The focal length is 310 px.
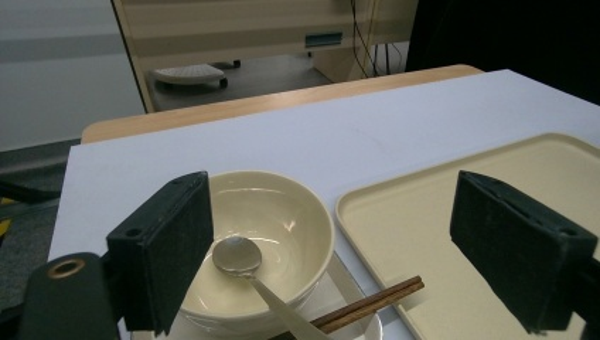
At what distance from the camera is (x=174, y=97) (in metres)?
1.77

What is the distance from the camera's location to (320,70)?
214.2 centimetres

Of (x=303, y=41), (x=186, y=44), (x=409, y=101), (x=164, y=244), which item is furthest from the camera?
(x=303, y=41)

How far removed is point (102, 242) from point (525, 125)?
1.866 feet

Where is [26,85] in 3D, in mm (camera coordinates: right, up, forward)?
(-1013, 311, 1125)

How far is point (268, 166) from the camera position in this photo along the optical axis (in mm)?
361

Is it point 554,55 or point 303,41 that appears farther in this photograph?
point 303,41

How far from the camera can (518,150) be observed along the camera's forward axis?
40.5cm

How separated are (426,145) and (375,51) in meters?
1.53

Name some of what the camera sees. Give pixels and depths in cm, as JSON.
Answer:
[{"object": "spoon", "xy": [237, 257], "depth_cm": 23.6}]

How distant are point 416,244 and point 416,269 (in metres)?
0.03

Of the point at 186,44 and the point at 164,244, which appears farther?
the point at 186,44

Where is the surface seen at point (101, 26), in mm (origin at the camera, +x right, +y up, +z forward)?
(-733, 528, 1118)

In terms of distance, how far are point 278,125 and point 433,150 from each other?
21.2 centimetres

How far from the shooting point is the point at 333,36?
157.2 cm

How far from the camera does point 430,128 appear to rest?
445mm

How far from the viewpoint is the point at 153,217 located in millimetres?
69

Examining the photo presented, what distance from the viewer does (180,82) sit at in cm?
175.2
